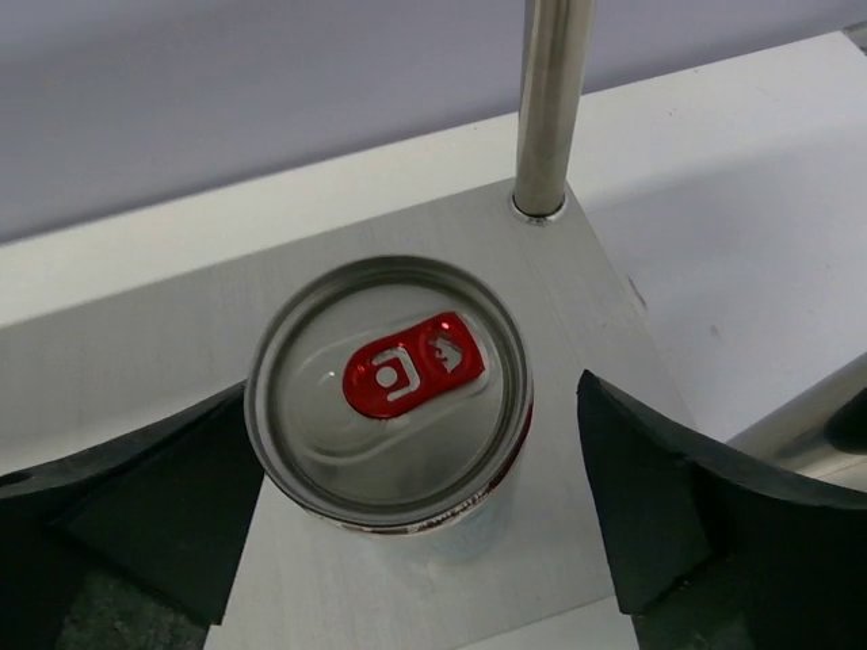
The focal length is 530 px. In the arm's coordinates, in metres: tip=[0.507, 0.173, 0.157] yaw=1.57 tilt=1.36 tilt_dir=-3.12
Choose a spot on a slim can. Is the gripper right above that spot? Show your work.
Slim can: at (390, 393)
Spot straight below the gripper: (425, 388)
Error right in the picture ≈ 0.002 m
Error up in the picture ≈ -0.021 m
Picture right, in the arm's axes = (cos(yaw), sin(yaw)) = (cos(1.57), sin(1.57)) = (0.001, 1.000)
Picture up, in the arm's axes = (-sin(yaw), cos(yaw)) = (-1.000, 0.001)
Move = error right * picture right + error up * picture up = 0.002 * (0.001, 1.000) + (-0.021) * (-1.000, 0.001) = (0.021, 0.002) m
Goal = tip + move = (0.507, 0.173) + (0.021, 0.002) = (0.528, 0.175) m
Distance to move = sqrt(0.021^2 + 0.002^2) = 0.021 m
Lined up (within 0.02 m)? 0.021 >= 0.02, so no
